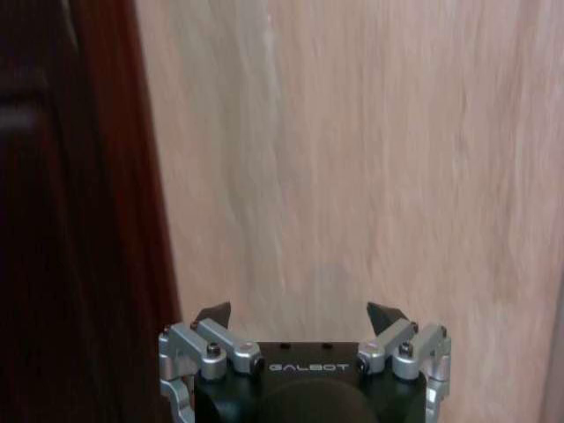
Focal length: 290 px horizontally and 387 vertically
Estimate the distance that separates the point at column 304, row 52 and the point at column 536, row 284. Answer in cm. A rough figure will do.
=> 35 cm.
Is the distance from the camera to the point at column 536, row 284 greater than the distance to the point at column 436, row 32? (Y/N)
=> Y.
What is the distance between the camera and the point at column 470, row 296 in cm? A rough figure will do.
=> 36 cm.
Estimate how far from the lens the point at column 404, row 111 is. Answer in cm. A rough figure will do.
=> 32 cm.
